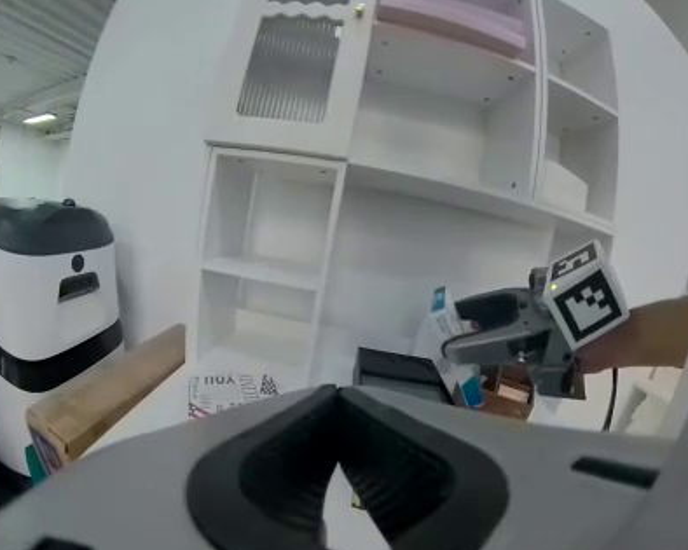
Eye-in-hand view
Find the distance between the spot at (428, 412) and the camera.
[A] 14 cm [B] 9 cm
=> [B]
How far does the package at pixel (446, 325) sit from the spot at (172, 453)?
[A] 29 cm [B] 45 cm [C] 19 cm [D] 12 cm
=> [A]
What's nearer the camera in this picture, the spot at (172, 453) or the package at pixel (446, 325)?
[A] the package at pixel (446, 325) [B] the spot at (172, 453)
=> [B]
how far away is the spot at (582, 250) from the camera in this shot
[A] 38 cm [B] 13 cm [C] 7 cm [D] 22 cm
=> [D]
Does the spot at (282, 196) lie beyond 200 cm of the camera?
[A] No [B] Yes
=> [A]
The spot at (313, 344) or the spot at (278, 236), farther from camera?
[A] the spot at (278, 236) [B] the spot at (313, 344)
=> [A]
What's the distance to the spot at (467, 194) from the camera position?
[A] 104 cm [B] 55 cm
=> [B]
